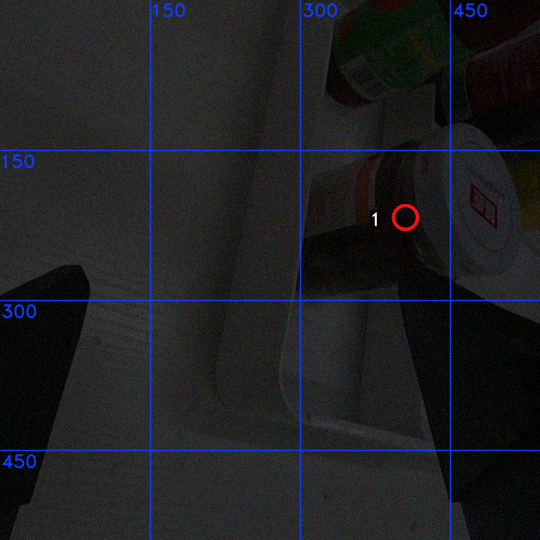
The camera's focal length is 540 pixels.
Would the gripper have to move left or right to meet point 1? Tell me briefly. Hmm, right.
